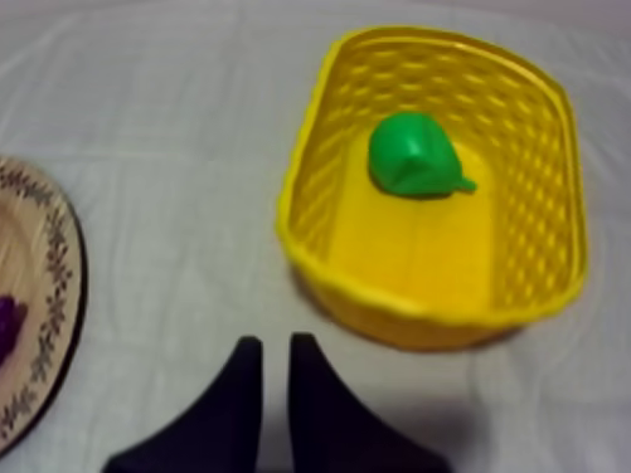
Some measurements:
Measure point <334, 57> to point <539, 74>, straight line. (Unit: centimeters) About 15.4 cm, straight-line.
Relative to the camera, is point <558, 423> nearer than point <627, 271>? Yes
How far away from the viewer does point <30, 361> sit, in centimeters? About 31.4 cm from the camera.
